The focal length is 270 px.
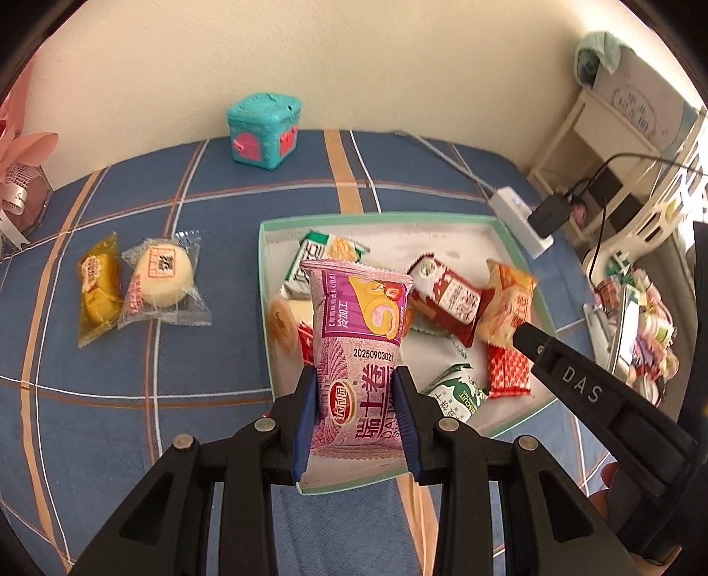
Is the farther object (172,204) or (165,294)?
(172,204)

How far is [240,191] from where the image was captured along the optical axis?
0.29 metres

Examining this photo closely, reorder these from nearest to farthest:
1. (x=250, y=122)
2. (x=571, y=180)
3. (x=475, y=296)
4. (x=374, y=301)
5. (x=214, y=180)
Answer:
1. (x=374, y=301)
2. (x=475, y=296)
3. (x=250, y=122)
4. (x=214, y=180)
5. (x=571, y=180)

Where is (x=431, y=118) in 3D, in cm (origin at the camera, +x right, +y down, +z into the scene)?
(14.1, -33.3, 39.1)

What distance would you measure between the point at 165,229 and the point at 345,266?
0.816 feet

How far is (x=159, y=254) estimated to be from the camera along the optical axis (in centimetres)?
18.6

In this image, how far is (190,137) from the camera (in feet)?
1.04

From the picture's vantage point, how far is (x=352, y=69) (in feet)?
0.96

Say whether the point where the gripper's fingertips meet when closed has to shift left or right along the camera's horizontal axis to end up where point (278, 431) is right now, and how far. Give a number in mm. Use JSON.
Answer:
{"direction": "left", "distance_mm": 21}

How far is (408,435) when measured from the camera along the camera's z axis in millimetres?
81

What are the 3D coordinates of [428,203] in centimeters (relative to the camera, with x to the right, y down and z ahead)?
(9.9, -13.1, 33.0)

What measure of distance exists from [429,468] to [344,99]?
0.46 metres

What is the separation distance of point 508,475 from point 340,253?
0.21 metres

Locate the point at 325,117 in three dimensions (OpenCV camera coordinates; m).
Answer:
(-0.043, -0.300, 0.363)

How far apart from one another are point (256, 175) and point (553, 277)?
1.466 feet

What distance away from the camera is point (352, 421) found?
0.329ft

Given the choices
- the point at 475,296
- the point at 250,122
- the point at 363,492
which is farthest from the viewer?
the point at 250,122

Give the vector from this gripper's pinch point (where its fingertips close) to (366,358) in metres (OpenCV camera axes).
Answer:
(0.006, -0.013, -0.021)

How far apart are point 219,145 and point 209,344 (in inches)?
12.24

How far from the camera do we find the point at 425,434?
0.236 ft

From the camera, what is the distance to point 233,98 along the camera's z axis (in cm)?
29.1

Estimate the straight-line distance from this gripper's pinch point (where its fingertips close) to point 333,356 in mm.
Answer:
26

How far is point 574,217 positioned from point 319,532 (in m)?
0.79

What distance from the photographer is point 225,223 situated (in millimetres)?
263

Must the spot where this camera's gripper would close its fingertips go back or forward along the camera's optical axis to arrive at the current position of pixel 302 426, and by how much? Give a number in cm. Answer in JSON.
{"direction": "back", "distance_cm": 5.4}

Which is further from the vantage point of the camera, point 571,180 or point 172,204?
point 571,180

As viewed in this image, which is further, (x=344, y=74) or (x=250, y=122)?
(x=344, y=74)
